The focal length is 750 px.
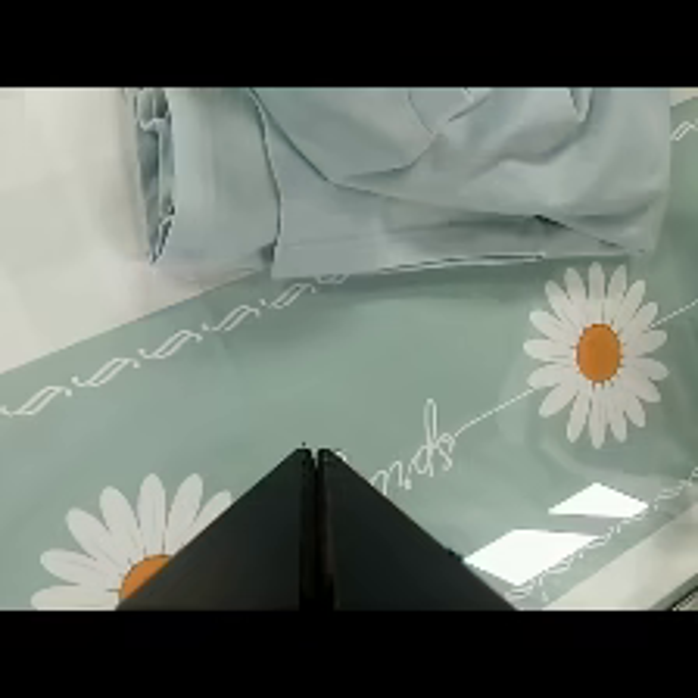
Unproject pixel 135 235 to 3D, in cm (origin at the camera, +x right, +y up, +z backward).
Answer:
(-9.4, 6.3, -37.1)

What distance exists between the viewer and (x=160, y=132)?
375 millimetres

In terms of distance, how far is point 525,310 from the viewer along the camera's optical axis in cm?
46.4

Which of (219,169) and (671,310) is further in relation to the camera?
(671,310)

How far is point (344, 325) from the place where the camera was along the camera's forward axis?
0.416 metres

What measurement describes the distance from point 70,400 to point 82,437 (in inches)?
0.75

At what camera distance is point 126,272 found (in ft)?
1.212

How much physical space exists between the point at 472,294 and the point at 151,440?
0.207 meters

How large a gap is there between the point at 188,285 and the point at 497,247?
0.631 feet

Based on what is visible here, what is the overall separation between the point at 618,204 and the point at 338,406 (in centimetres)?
23.9

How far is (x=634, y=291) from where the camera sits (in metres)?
0.498

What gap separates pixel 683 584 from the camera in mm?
517

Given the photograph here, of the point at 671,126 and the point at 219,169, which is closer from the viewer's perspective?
the point at 219,169

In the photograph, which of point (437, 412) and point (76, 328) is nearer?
point (76, 328)

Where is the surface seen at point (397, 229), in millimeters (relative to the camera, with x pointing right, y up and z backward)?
(41, 76, -430)

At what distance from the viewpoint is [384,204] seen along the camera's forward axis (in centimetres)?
42.7

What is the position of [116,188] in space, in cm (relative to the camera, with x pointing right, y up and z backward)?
(-10.2, 8.5, -36.7)

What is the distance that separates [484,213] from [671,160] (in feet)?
0.529

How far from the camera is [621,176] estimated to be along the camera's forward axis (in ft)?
1.607

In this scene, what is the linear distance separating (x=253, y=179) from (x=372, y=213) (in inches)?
2.81

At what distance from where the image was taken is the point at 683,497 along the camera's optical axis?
51.7 cm
